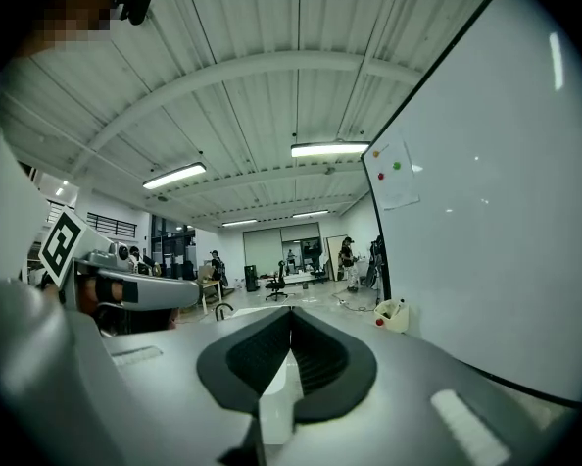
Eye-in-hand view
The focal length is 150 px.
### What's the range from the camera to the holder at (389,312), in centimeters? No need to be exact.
~53 cm

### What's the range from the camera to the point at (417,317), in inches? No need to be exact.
~17 in

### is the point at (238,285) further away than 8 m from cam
no

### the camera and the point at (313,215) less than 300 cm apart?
no

